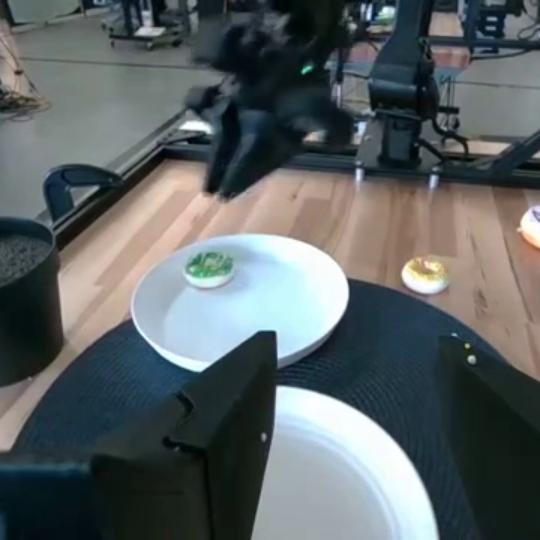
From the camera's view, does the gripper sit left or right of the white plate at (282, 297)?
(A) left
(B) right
(B) right

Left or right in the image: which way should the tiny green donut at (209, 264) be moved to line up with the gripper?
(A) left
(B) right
(B) right

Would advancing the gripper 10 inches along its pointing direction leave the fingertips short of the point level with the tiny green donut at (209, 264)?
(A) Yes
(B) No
(A) Yes

